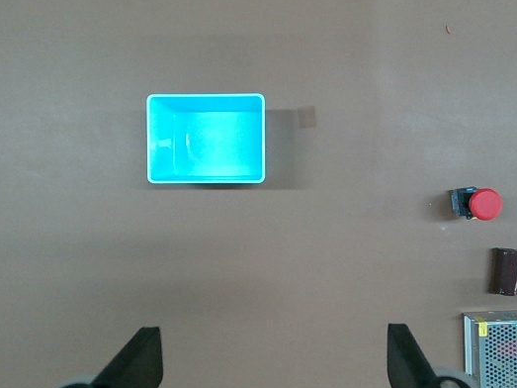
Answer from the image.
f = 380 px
The width across the red cap located at (485,204) works out to 4 cm.
